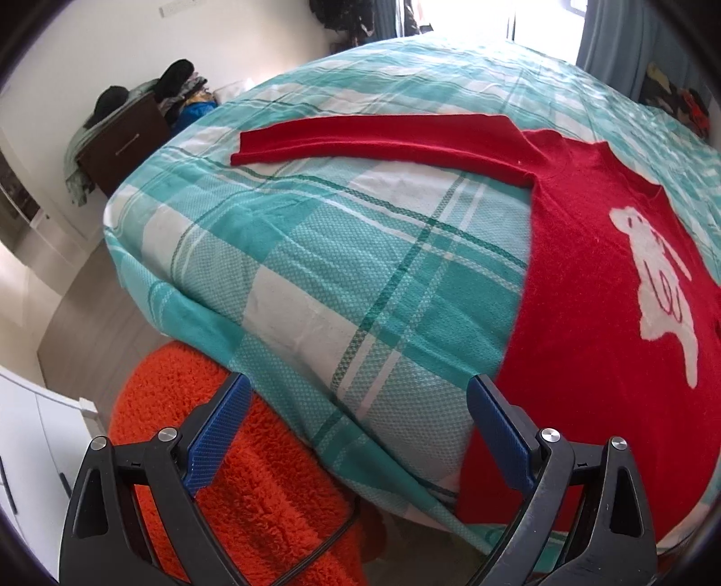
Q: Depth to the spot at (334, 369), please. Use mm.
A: Depth: 155 millimeters.
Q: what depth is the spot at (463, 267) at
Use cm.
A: It's roughly 16.9 centimeters from the lens.
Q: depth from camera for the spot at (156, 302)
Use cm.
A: I'd estimate 18.4 centimeters.
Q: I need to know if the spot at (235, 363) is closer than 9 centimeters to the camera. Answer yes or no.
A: no
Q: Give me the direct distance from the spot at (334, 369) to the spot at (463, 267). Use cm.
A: About 10.3 centimeters apart.
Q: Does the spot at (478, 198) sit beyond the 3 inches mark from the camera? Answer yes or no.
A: yes
